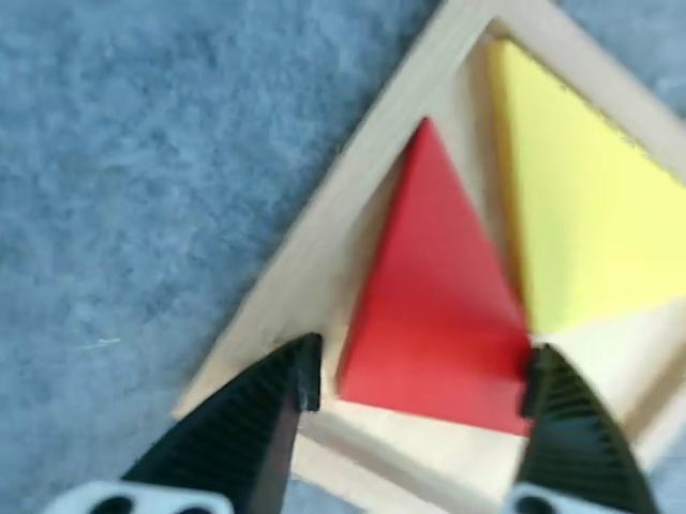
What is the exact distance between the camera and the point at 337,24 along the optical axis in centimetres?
10.5

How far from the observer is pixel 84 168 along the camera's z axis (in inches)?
4.12

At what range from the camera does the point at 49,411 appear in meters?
0.116

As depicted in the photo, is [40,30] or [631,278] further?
[631,278]

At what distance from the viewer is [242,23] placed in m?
0.102

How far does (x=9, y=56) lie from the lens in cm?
9.7

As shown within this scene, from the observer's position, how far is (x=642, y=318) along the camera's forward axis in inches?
5.28

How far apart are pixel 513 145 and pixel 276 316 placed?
6.7 cm

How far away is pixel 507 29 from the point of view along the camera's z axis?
100 millimetres

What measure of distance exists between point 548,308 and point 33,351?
12.2cm

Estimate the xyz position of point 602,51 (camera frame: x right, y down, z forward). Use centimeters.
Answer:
(5.5, -4.6, 10.7)

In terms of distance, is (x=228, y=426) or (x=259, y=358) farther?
(x=259, y=358)

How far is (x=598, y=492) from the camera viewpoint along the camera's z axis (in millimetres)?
77

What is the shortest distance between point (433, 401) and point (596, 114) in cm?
7.7

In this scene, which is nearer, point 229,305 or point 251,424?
point 251,424

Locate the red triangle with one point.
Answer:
(441, 312)

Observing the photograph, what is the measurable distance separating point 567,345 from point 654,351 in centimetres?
2.7

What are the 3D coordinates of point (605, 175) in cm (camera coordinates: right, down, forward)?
(5.8, -1.9, 11.2)
